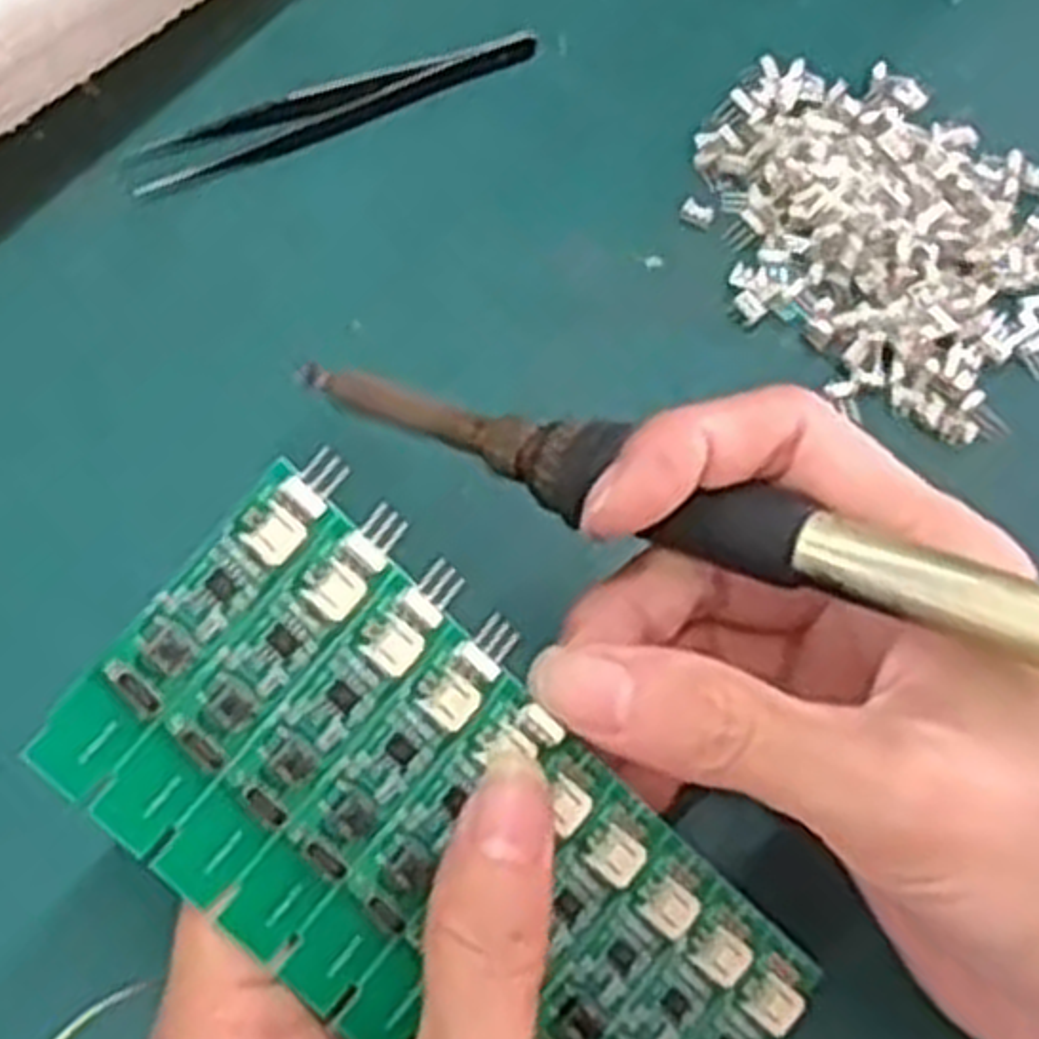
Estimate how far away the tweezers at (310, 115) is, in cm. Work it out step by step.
Edge pixels: (148, 173), (539, 42)
True size across the line of sight ~ 11.3 cm
Apparent size = sqrt((539 - 148)**2 + (173 - 42)**2) = 412 px
Focal length ~ 1460 px
Depth = focal length * true size / apparent size = 1460 * 11.3 / 412 = 40.0 cm
